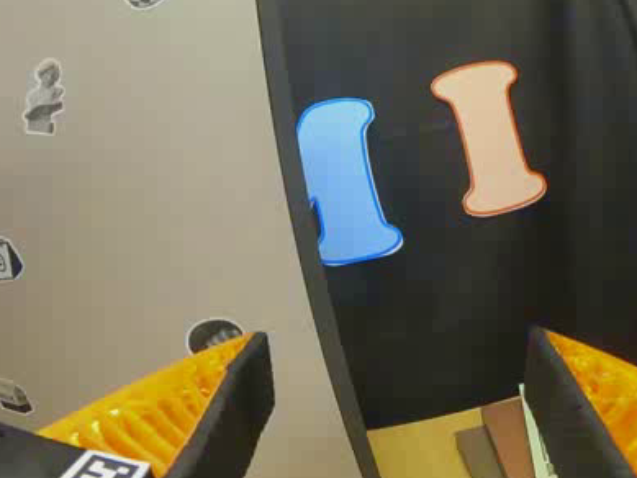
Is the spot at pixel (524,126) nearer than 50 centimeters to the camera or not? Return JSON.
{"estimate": false}
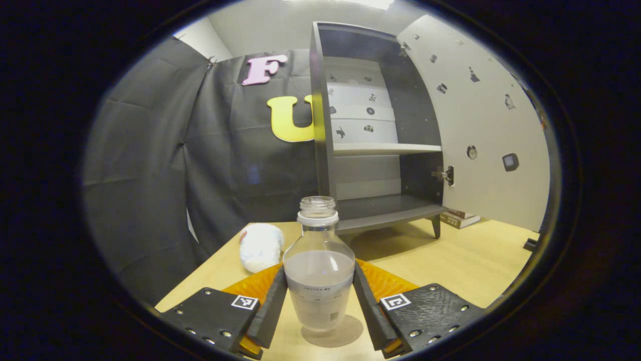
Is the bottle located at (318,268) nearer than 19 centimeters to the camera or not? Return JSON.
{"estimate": true}
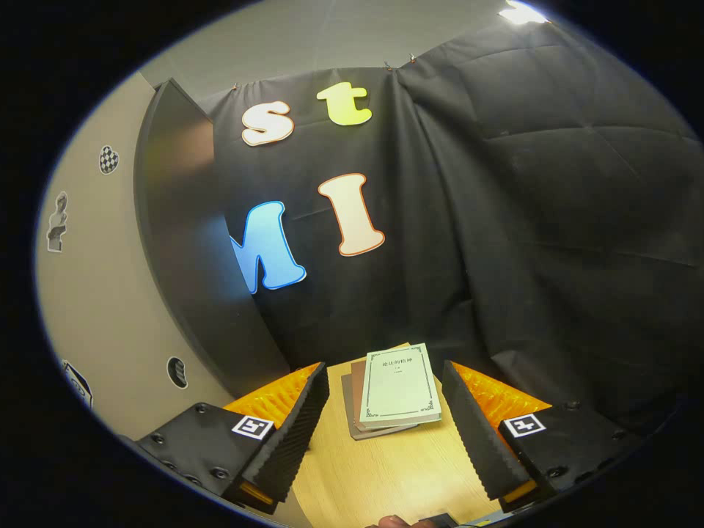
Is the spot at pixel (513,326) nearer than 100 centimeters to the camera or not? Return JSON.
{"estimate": true}
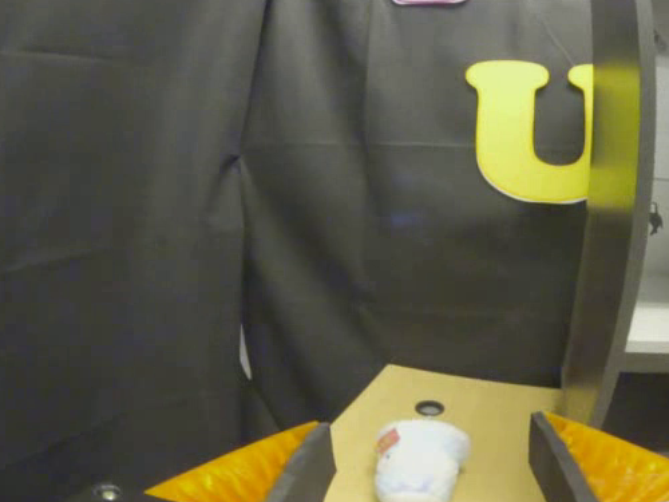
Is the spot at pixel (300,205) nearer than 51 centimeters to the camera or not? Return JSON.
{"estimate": false}
